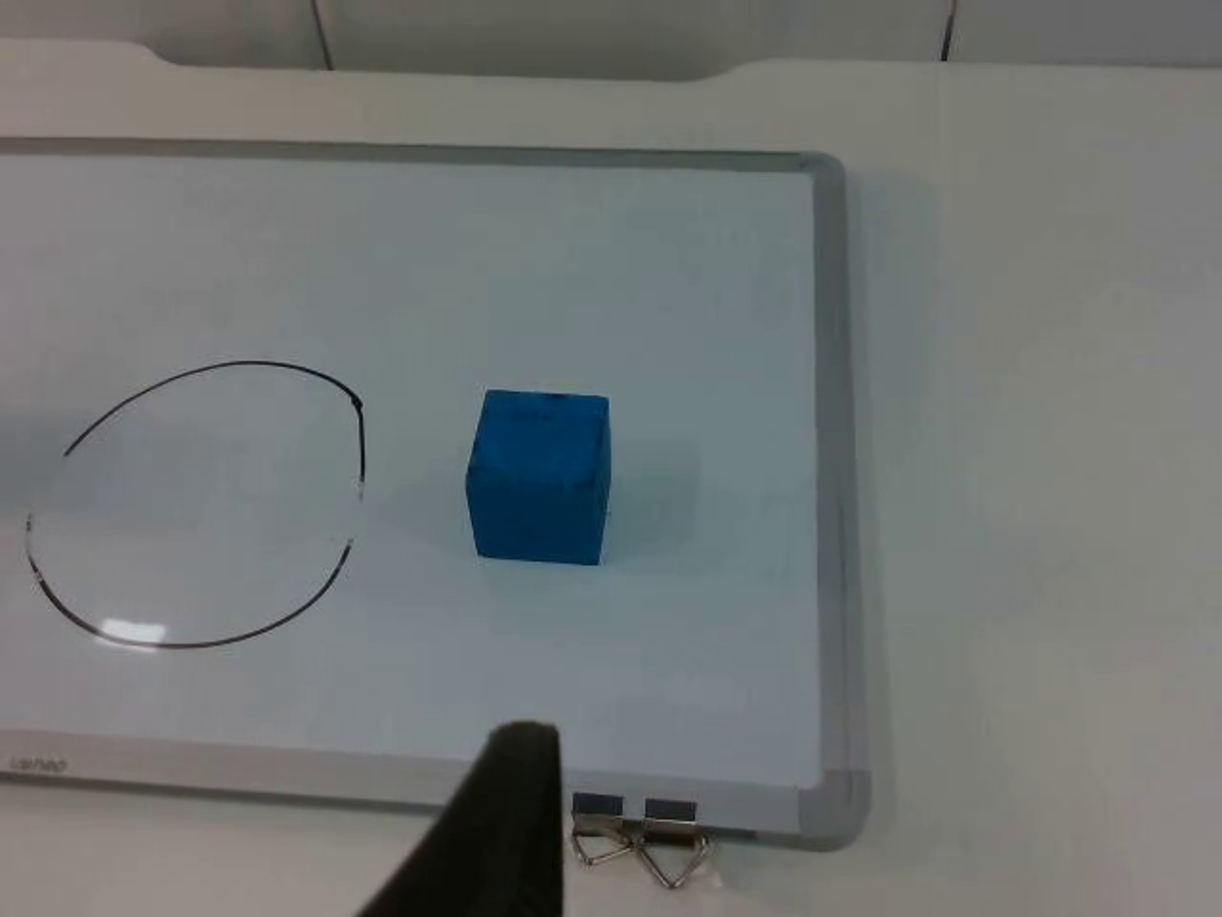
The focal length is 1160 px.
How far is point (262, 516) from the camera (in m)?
0.496
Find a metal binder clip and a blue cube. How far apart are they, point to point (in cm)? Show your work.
Metal binder clip: at (640, 849), depth ≈ 39.7 cm
Blue cube: at (539, 476), depth ≈ 43.6 cm
Difference in the image plane ≈ 13.2 cm
Depth difference = 43.6 - 39.7 = 3.9 cm
Straight-line distance = √(difference in the image plane² + depth difference²) = √(13.2² + 3.9²) = 13.8 cm
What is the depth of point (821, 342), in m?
0.551
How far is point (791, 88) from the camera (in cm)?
69.9
